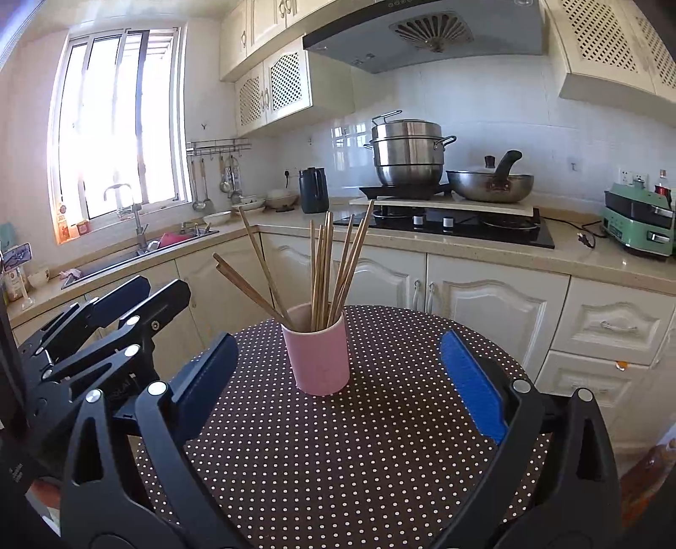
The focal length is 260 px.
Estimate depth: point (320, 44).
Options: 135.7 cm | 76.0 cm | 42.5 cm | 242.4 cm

76.0 cm

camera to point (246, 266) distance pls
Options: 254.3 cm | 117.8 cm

117.8 cm

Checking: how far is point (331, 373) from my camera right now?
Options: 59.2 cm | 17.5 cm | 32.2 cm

32.2 cm

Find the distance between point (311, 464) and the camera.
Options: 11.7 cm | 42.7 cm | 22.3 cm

22.3 cm

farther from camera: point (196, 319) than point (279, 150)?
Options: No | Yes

No

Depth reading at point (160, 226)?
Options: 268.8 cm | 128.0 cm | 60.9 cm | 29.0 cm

128.0 cm

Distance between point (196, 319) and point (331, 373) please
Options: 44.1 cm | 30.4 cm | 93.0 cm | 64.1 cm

93.0 cm

